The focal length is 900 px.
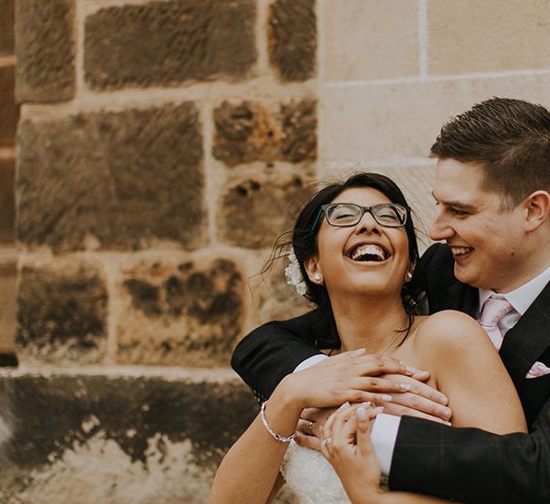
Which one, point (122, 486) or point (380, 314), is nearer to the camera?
point (380, 314)

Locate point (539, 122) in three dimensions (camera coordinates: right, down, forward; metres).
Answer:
(0.64, -0.31, 2.17)

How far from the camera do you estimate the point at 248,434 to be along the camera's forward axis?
2.15 m

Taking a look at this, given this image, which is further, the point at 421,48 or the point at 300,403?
the point at 421,48

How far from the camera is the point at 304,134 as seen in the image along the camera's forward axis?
3.11m

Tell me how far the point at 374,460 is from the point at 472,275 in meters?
0.53

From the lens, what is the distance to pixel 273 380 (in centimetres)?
224

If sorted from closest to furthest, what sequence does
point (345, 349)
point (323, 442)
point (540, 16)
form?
point (323, 442), point (345, 349), point (540, 16)

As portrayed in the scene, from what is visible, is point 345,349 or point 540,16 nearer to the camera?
point 345,349

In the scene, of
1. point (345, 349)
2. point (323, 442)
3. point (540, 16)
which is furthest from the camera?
point (540, 16)

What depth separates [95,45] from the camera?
3.23 metres

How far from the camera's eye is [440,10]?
9.94 ft

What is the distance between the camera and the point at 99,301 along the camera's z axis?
3.22 m

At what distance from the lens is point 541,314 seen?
6.60 feet

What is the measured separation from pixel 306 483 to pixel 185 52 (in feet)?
5.40

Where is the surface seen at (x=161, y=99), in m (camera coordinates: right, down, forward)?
(-0.40, -0.54, 3.18)

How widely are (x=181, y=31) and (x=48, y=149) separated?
65cm

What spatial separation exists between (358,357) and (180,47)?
1.56 meters

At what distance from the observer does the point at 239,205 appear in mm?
3125

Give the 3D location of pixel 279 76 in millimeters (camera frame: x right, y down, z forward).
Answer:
(16, -611, 3118)

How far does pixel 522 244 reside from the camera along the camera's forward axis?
2109 millimetres

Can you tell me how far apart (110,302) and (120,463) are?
22.2 inches

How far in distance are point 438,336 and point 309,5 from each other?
1.53 meters
